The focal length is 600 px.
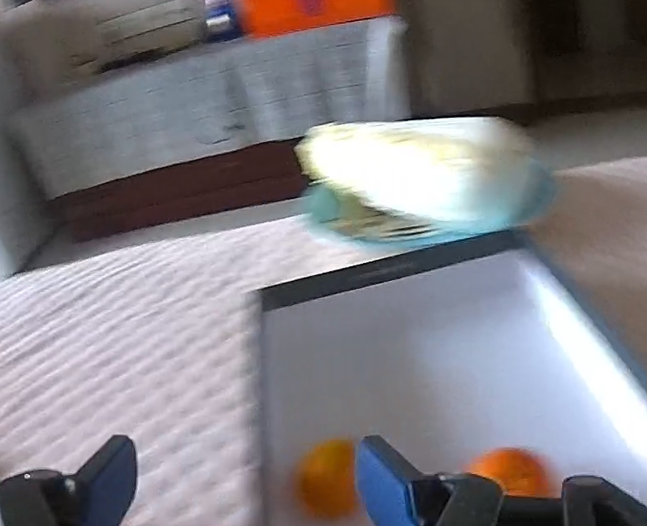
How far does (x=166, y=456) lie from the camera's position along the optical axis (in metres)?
0.308

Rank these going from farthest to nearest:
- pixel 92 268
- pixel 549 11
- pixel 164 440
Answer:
1. pixel 549 11
2. pixel 92 268
3. pixel 164 440

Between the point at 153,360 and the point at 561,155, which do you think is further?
the point at 561,155

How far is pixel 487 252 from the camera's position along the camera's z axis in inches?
14.52

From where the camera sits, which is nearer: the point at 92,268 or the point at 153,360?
the point at 153,360

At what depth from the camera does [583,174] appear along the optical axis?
20.24 inches

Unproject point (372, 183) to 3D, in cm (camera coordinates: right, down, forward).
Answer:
(3.9, -6.3, 46.9)

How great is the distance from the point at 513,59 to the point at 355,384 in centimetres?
199.8

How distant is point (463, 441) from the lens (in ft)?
0.906

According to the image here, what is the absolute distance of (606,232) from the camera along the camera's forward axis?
0.422 m

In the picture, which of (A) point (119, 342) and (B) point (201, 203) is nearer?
(A) point (119, 342)

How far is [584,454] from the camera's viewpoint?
9.90 inches

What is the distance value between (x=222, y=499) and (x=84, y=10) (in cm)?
215.4

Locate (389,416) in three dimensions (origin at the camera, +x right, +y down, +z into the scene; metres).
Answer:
(0.035, 0.078, 0.301)

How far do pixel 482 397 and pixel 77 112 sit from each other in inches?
69.24

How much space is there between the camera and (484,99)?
6.885 feet

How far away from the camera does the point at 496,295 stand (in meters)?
0.373

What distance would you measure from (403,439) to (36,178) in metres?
2.063

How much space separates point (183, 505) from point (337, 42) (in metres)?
1.553

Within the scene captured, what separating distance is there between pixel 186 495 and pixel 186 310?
19.1 centimetres

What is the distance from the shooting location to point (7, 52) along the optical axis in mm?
1937

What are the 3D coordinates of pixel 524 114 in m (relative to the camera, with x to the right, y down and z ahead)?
(0.753, -0.555, 2.116)

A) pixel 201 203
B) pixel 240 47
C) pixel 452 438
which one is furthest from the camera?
pixel 201 203
